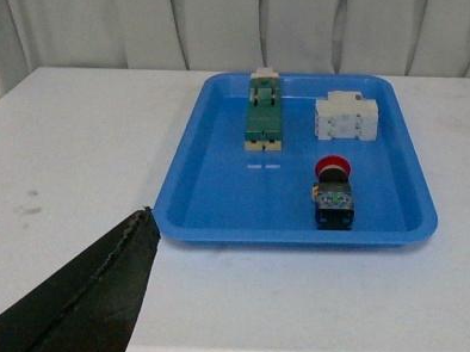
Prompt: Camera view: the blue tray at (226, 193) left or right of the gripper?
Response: Left

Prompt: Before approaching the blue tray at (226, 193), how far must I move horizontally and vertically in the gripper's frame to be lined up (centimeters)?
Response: 8.5 centimeters left, then 25.5 centimeters down

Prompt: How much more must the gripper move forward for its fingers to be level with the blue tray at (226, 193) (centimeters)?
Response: 31.6 centimeters

